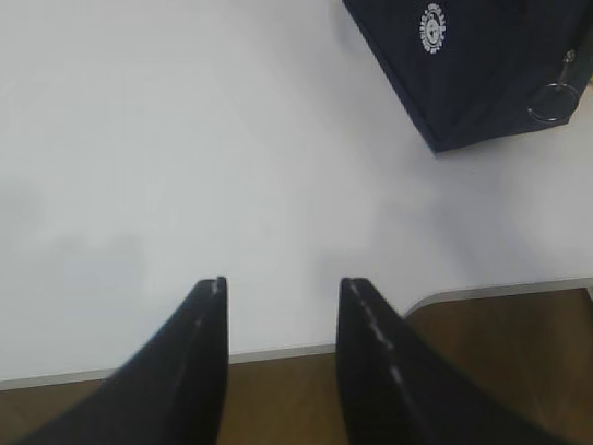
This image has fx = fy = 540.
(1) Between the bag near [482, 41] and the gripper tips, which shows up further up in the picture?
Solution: The bag near [482, 41] is further up in the picture.
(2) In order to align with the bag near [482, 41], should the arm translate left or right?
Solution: Easy: right.
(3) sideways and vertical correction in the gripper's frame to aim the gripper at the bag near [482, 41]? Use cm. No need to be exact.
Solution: Aligning the claw with the bag near [482, 41] in the end effector's frame takes 12 cm to the right and 4 cm up.
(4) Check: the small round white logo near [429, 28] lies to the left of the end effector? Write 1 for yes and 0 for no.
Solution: 0
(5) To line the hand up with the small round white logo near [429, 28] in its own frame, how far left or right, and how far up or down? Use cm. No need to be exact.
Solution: It's 10 cm to the right and 4 cm up.
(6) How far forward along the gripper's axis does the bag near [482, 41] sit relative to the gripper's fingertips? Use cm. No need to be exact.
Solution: About 23 cm, forward only.
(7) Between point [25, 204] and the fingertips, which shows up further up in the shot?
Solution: Point [25, 204] is further up in the shot.
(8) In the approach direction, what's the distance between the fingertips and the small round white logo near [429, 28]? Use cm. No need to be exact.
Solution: 27 cm more.
